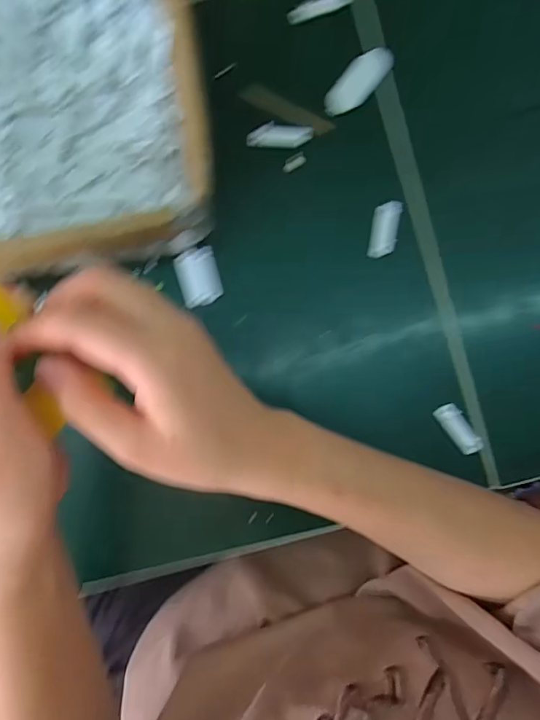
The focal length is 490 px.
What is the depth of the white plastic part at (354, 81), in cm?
35.2
